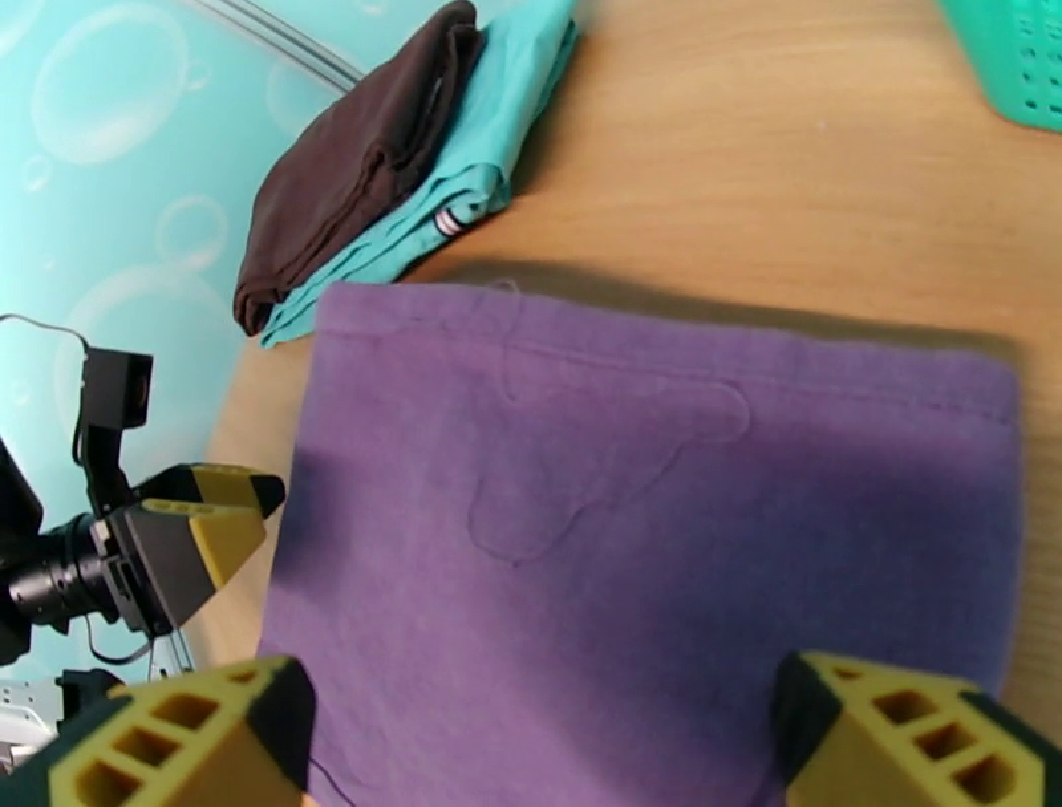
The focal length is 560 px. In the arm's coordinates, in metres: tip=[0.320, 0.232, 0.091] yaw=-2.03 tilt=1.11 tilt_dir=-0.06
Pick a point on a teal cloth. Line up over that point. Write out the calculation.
Teal cloth: pixel (522, 65)
Going straight down, the gripper lands at: (690, 687)
Gap right in the image ~ -0.038 m
Gap up in the image ~ 0.311 m
Image right, in the arm's axes = (cos(yaw), sin(yaw)) = (cos(-2.03), sin(-2.03)) = (-0.443, -0.896)
Image up, in the arm's axes = (-sin(yaw), cos(yaw)) = (0.896, -0.443)
Move = gap right * image right + gap up * image up = -0.038 * (-0.443, -0.896) + 0.311 * (0.896, -0.443) = (0.295, -0.104) m
New position = tip + move = (0.320, 0.232) + (0.295, -0.104) = (0.615, 0.128) m
Distance to move = sqrt(0.295**2 + (-0.104)**2) = 0.313 m
Lined up already (within 0.02 m)? 0.313 >= 0.02, so no
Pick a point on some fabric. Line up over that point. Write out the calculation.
Fabric: pixel (337, 199)
Going straight down, the gripper lands at: (690, 687)
Gap right in the image ~ -0.196 m
Gap up in the image ~ 0.302 m
Image right, in the arm's axes = (cos(yaw), sin(yaw)) = (cos(-2.03), sin(-2.03)) = (-0.443, -0.896)
Image up, in the arm's axes = (-sin(yaw), cos(yaw)) = (0.896, -0.443)
Move = gap right * image right + gap up * image up = -0.196 * (-0.443, -0.896) + 0.302 * (0.896, -0.443) = (0.357, 0.042) m
New position = tip + move = (0.320, 0.232) + (0.357, 0.042) = (0.677, 0.274) m
Distance to move = sqrt(0.357**2 + 0.042**2) = 0.359 m
Lined up already (within 0.02 m)? 0.359 >= 0.02, so no
